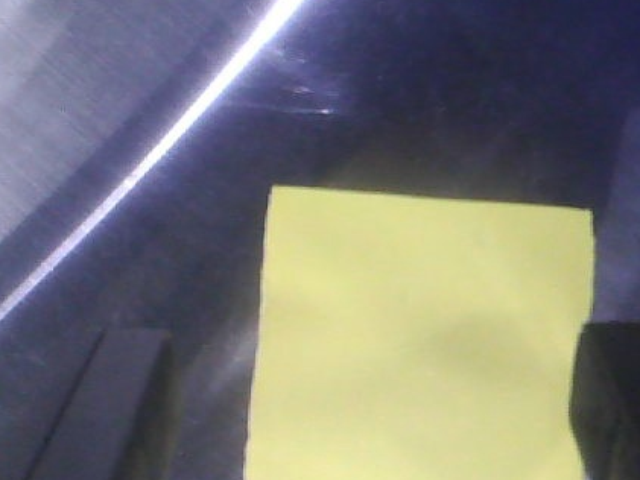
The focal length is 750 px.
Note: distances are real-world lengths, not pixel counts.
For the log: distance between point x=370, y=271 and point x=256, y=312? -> 6.8 centimetres
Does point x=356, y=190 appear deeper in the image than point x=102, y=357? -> yep
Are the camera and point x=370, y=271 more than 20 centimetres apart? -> nope
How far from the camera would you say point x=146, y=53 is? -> 19.6 centimetres
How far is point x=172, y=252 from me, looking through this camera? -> 19.3 centimetres
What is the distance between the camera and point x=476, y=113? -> 19.6 centimetres
